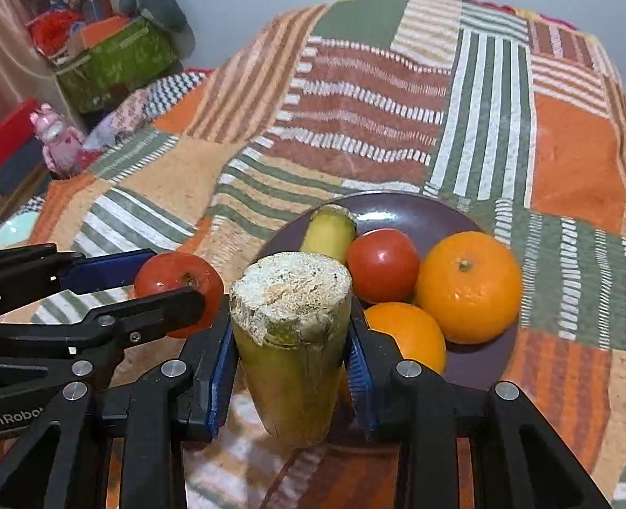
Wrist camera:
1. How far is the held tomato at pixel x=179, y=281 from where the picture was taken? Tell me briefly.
Maybe 15.0 cm.
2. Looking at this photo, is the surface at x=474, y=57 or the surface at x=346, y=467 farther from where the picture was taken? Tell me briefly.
Farther: the surface at x=474, y=57
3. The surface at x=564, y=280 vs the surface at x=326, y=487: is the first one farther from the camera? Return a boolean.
true
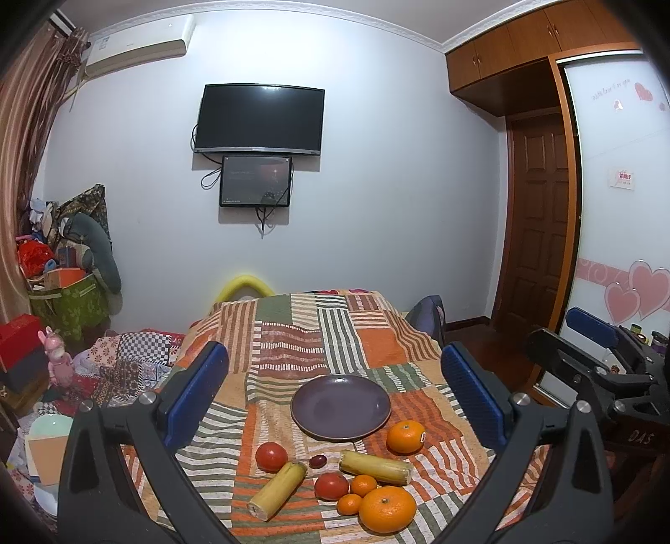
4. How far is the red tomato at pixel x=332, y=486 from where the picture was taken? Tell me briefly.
Maybe 24.7 cm.
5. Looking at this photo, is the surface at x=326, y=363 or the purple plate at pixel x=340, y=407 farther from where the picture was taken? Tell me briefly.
Farther: the surface at x=326, y=363
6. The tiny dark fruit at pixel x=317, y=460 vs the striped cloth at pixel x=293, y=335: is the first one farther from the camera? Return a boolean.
false
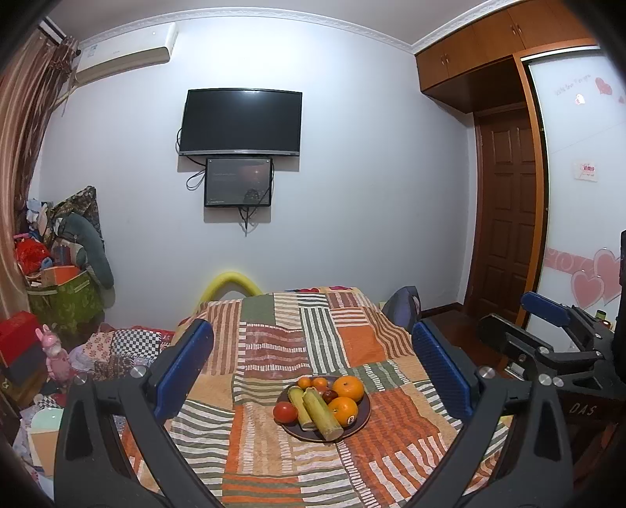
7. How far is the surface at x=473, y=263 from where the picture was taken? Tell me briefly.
Maybe 197.3 cm.
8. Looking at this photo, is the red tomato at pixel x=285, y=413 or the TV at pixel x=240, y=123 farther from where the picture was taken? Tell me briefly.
Farther: the TV
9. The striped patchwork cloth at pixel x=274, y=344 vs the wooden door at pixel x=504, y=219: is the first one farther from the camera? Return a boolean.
false
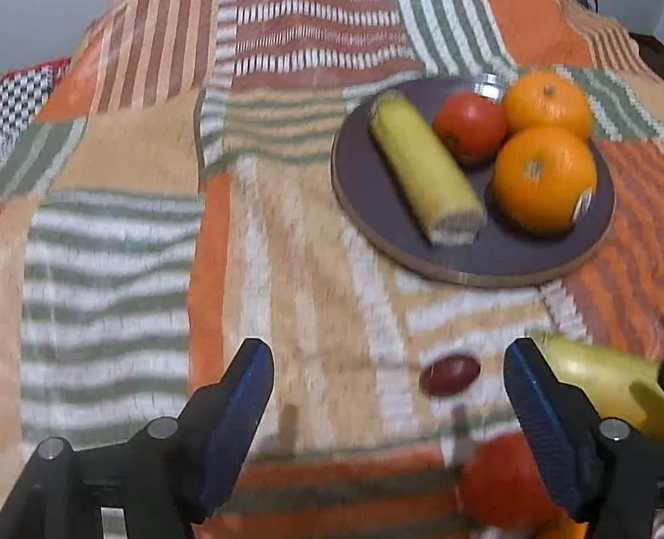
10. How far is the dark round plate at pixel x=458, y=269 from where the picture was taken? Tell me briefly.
Maybe 21.3 cm.
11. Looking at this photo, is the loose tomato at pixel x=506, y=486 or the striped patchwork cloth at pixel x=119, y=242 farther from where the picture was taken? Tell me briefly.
Farther: the striped patchwork cloth
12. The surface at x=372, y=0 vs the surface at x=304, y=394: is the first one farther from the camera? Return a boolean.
true
